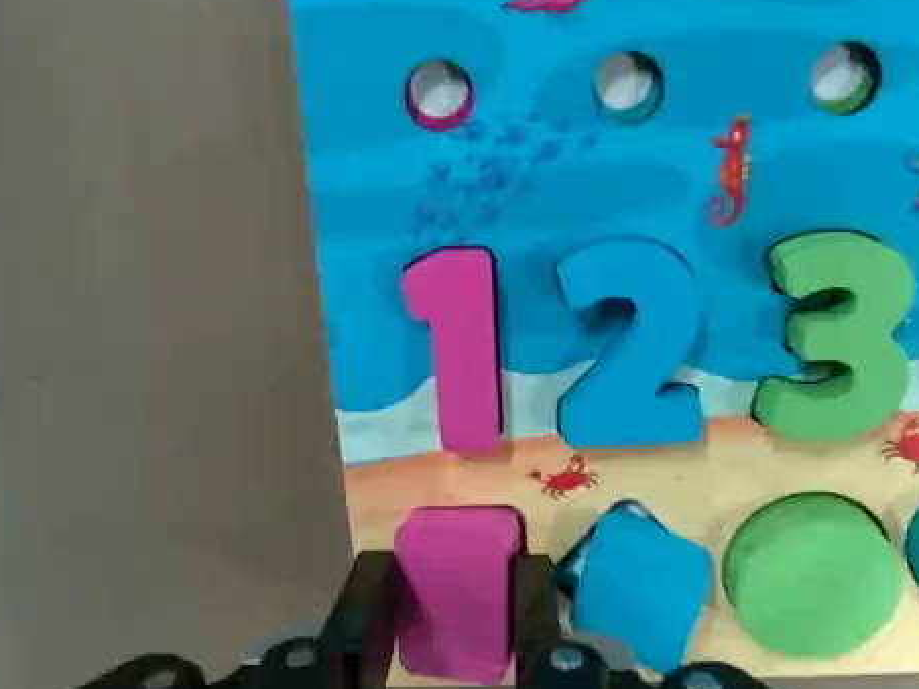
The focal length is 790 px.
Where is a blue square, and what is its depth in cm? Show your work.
Location: (647, 580)
Opposite edges: (585, 566), (699, 615)
Size in pixels = √((699 − 585)² + (615 − 566)²) = 124 px
Physical size ≈ 2.6 cm
Distance = focal length × physical size / size in pixels = 790 × 2.6 / 124 = 16.6 cm
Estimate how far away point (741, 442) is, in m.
0.159
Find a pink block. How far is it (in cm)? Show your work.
Location: (454, 551)
Opposite edges: (459, 509), (459, 679)
Size in pixels = 679 − 509 = 170 px
Physical size ≈ 3.5 cm
Distance = focal length × physical size / size in pixels = 790 × 3.5 / 170 = 16.3 cm
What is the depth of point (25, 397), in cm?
16.3
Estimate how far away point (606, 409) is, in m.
0.153
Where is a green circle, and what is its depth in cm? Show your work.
Location: (810, 566)
Opposite edges: (743, 622), (880, 530)
Size in pixels = √((880 − 743)² + (622 − 530)²) = 165 px
Physical size ≈ 3.3 cm
Distance = focal length × physical size / size in pixels = 790 × 3.3 / 165 = 15.8 cm
